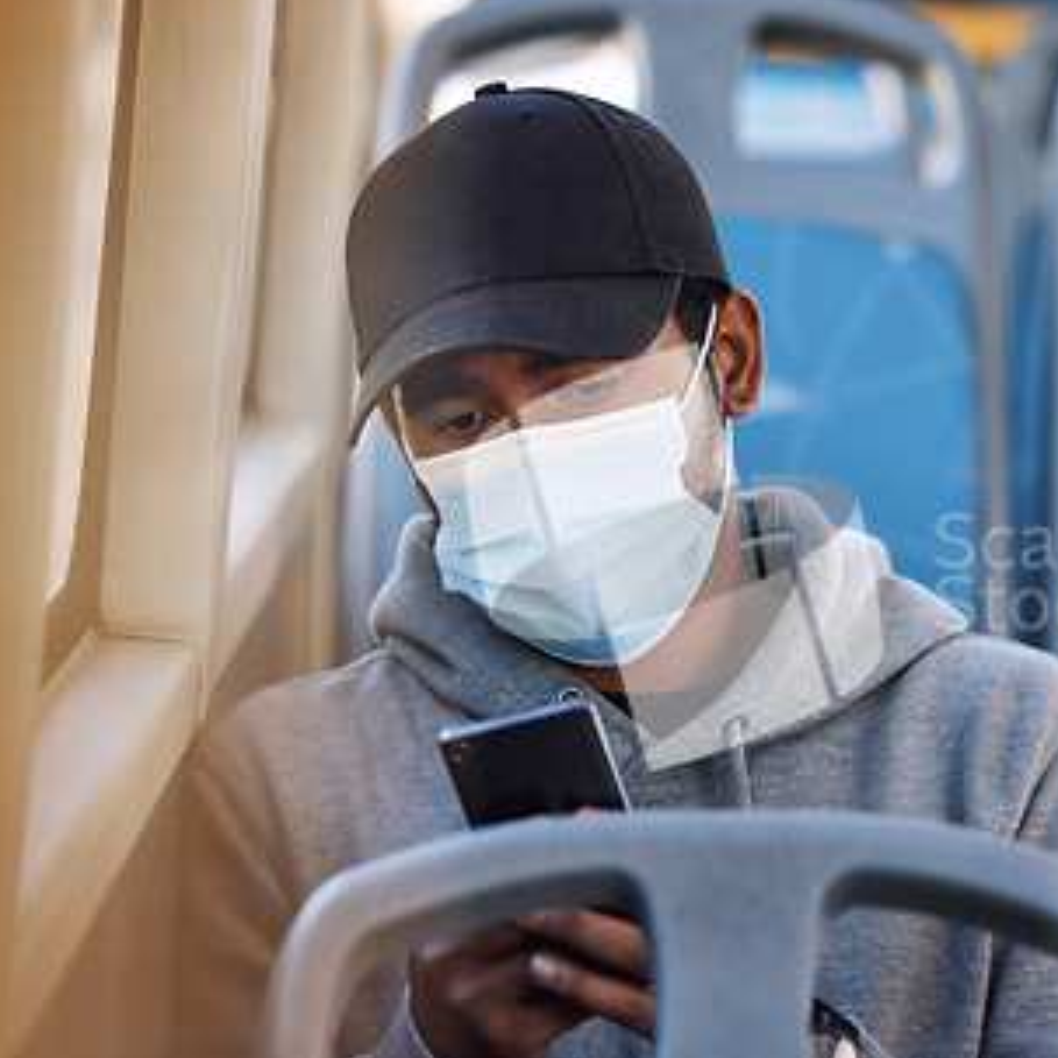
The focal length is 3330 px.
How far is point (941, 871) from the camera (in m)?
1.466
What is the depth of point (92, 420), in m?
1.795
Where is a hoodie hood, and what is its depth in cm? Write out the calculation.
Pixel: (755, 703)
Edge pixels: (385, 647), (958, 619)
Size in the image = sqrt((958 - 385)^2 + (647 - 619)^2) = 574 px
Physical size ≈ 31.5 cm
Depth = focal length * physical size / size in the image = 3330 * 31.5 / 574 = 182.7 cm
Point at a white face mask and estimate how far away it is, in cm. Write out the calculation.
Pixel: (581, 529)
Edge pixels: (438, 553), (728, 501)
Size in the image = sqrt((728 - 438)^2 + (553 - 501)^2) = 295 px
Physical size ≈ 15.0 cm
Depth = focal length * physical size / size in the image = 3330 * 15.0 / 295 = 169.3 cm
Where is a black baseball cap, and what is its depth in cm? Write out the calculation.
Pixel: (522, 235)
Edge pixels: (350, 291), (696, 183)
Size in the image = sqrt((696 - 350)^2 + (291 - 183)^2) = 362 px
Physical size ≈ 18.8 cm
Depth = focal length * physical size / size in the image = 3330 * 18.8 / 362 = 172.9 cm
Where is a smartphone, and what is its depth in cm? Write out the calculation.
Pixel: (532, 762)
Edge pixels: (448, 769), (612, 759)
Size in the image = sqrt((612 - 448)^2 + (769 - 759)^2) = 164 px
Physical size ≈ 7.9 cm
Depth = focal length * physical size / size in the image = 3330 * 7.9 / 164 = 160.4 cm
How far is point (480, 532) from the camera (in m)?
1.706
